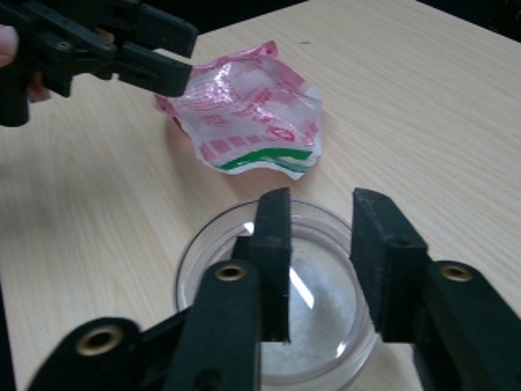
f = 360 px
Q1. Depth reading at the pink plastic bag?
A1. 31.9 centimetres.

